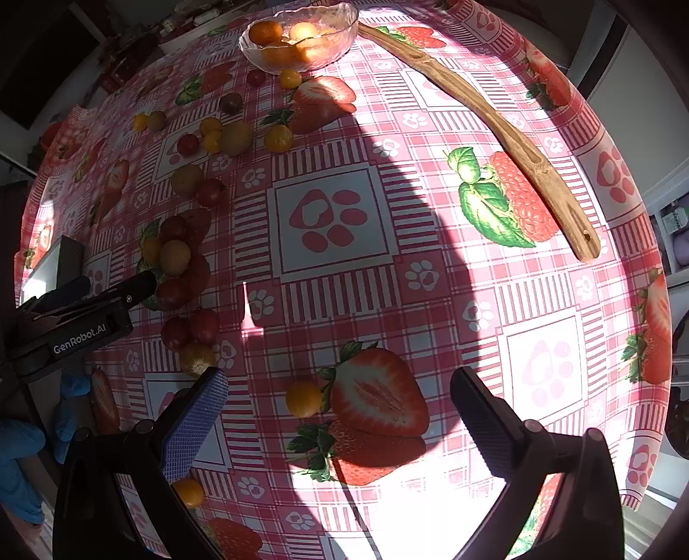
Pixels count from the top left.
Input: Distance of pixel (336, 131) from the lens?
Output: About 17.2 centimeters
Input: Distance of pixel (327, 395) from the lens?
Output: About 14.3 centimeters
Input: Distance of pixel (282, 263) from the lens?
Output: About 15.9 centimeters
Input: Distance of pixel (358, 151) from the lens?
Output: About 16.6 centimeters
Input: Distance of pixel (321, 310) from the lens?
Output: About 15.1 centimeters
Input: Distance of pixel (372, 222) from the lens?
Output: About 15.6 centimeters
